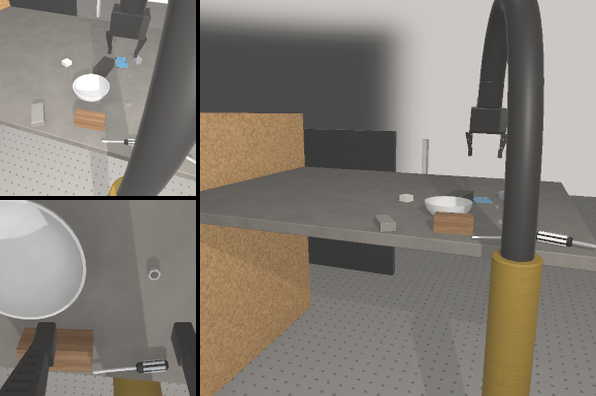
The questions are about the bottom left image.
(1) What is the distance between the camera and the bowl @ (18, 257), in cm?
Solution: 31.1
(2) is the screwdriver @ (141, 367) nearer to camera compared to the nut @ (152, 270)
Solution: no
(3) Straight-line distance, the spot at (6, 313) to the screwdriver @ (141, 367), in cm?
Solution: 19.4
(4) Depth of the spot at (6, 313) from the viewer, in cm?
Solution: 30.4
(5) What depth does the camera see the block @ (66, 349) at, in cm?
Solution: 33.5
